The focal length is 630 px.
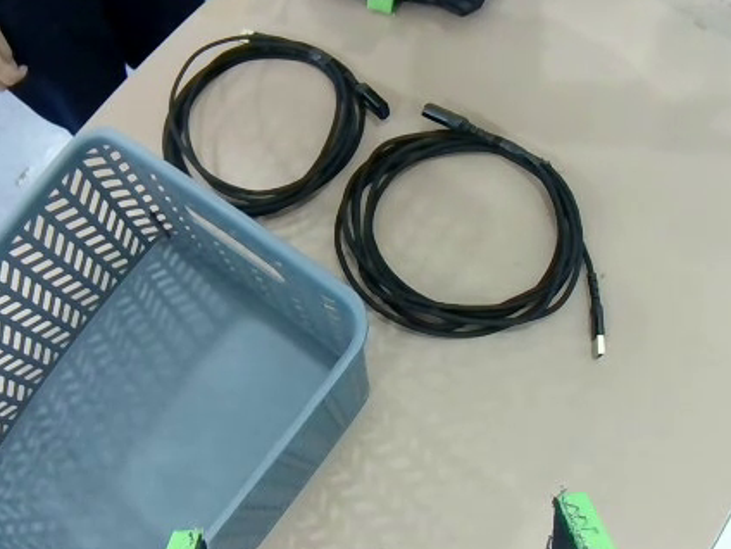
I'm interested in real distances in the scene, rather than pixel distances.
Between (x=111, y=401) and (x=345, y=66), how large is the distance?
32.2cm

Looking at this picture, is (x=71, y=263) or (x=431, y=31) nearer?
(x=71, y=263)

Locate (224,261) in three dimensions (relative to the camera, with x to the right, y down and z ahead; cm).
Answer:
(-9.3, -0.9, 40.7)

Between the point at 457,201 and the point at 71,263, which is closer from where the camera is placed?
the point at 71,263

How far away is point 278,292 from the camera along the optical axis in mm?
370

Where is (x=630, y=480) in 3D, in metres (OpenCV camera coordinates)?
(0.170, 0.129, 0.360)

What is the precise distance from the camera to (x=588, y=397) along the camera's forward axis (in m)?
0.38

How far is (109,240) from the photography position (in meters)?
0.41

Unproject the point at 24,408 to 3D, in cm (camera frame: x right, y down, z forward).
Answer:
(-26.0, 9.6, 41.8)

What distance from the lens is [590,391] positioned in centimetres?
38.5

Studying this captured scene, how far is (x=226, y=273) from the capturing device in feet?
1.43

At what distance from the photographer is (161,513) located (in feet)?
1.25

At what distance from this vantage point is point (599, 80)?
18.71 inches

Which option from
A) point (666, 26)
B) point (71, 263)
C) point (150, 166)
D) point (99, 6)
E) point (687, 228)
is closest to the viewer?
point (150, 166)

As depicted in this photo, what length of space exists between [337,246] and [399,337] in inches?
3.02

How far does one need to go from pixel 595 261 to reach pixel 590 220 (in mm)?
32

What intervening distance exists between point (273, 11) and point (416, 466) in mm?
415

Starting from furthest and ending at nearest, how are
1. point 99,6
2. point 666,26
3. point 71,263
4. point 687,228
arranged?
point 99,6, point 666,26, point 687,228, point 71,263

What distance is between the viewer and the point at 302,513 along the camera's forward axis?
37.5 cm

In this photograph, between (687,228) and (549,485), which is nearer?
(549,485)

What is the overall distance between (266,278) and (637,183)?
0.28 metres

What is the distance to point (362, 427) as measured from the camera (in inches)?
15.45

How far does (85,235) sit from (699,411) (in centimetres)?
43.0
